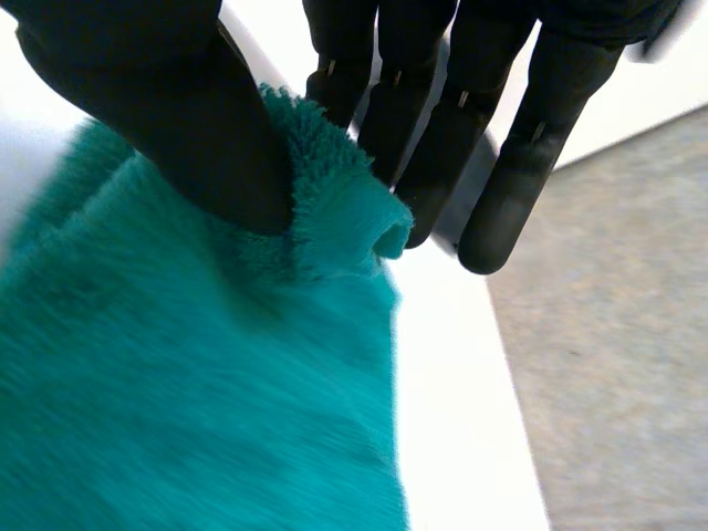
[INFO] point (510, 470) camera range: 0.471m.
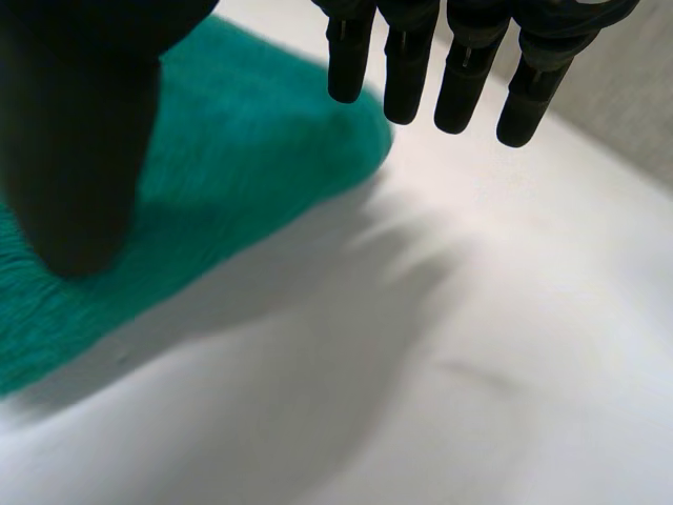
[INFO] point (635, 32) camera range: 0.494m.
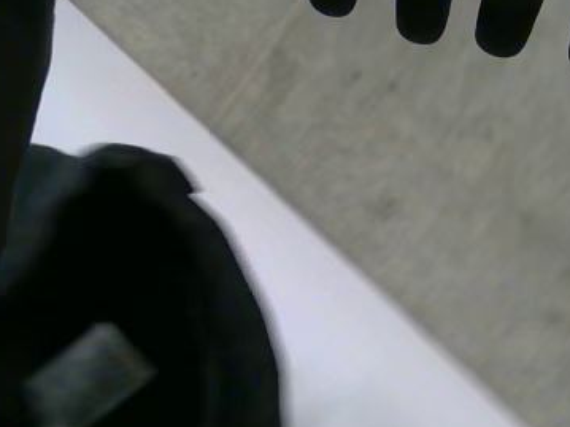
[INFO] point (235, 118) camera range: 0.709m.
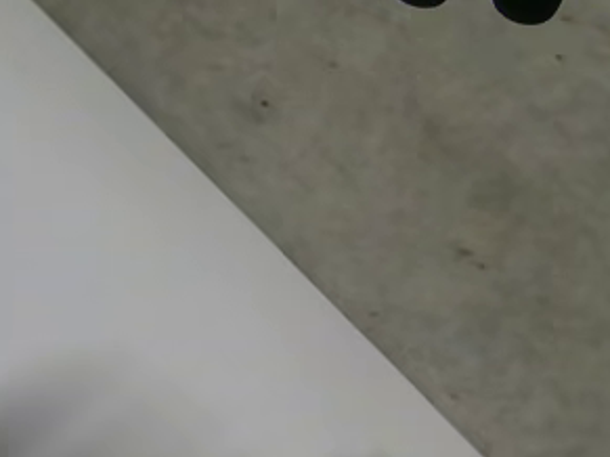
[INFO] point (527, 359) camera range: 0.672m.
